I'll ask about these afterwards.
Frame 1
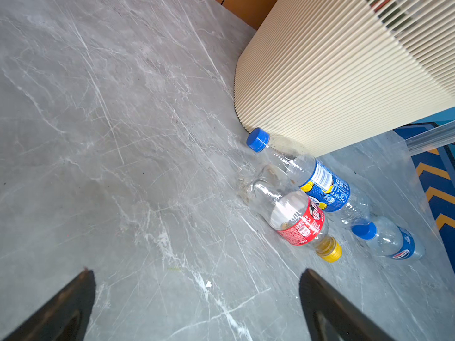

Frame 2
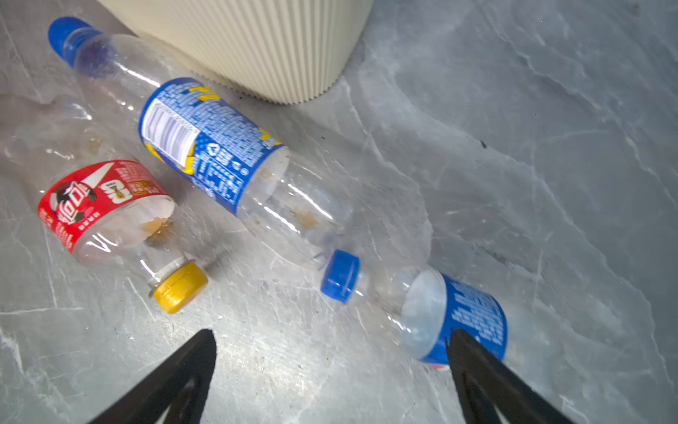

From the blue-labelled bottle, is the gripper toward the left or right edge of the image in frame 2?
right
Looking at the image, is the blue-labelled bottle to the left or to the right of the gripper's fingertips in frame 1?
right
